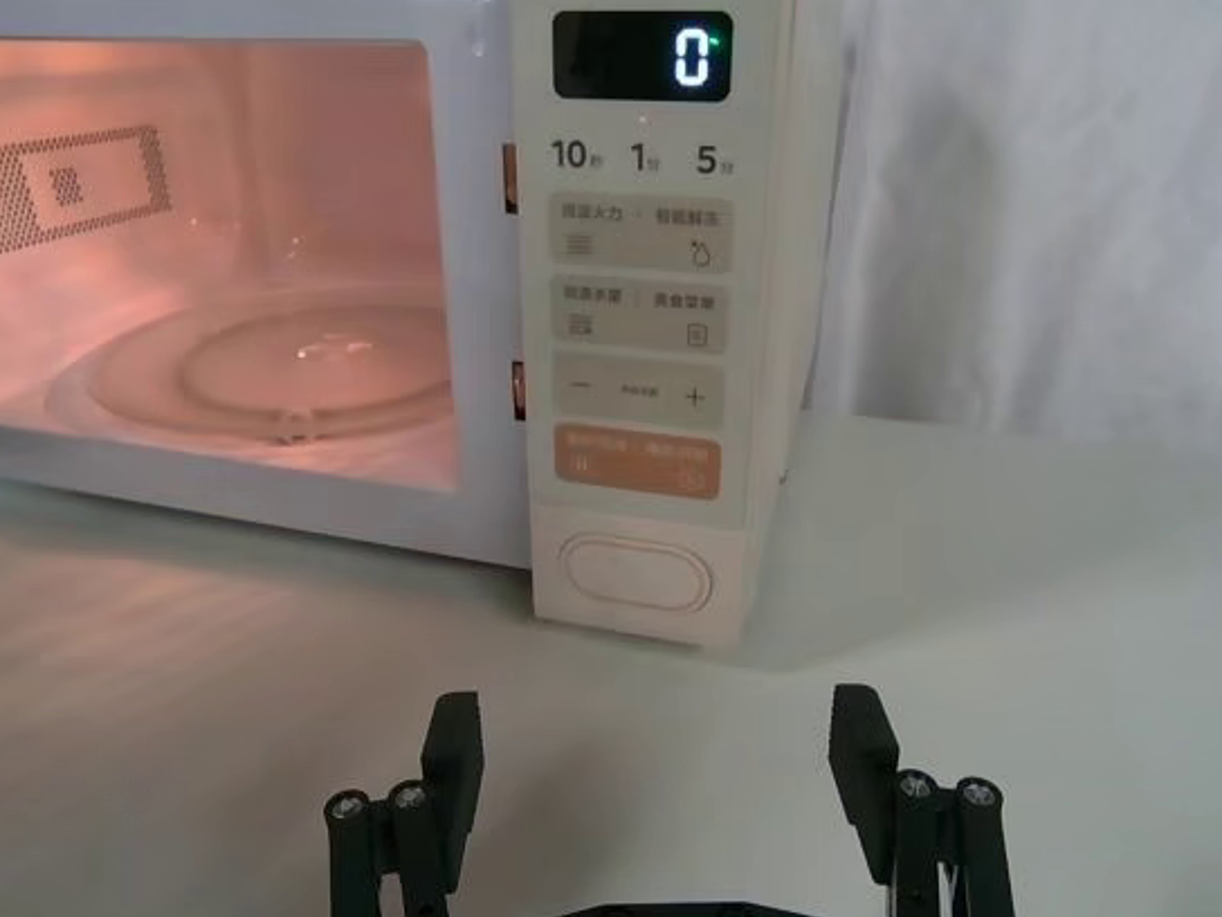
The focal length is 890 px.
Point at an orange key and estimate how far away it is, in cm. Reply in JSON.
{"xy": [639, 468], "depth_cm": 30.7}
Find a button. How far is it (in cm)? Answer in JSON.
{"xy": [634, 572], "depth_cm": 32.6}
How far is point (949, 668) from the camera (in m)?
0.343
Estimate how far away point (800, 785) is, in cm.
29.1
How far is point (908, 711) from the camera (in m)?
0.322
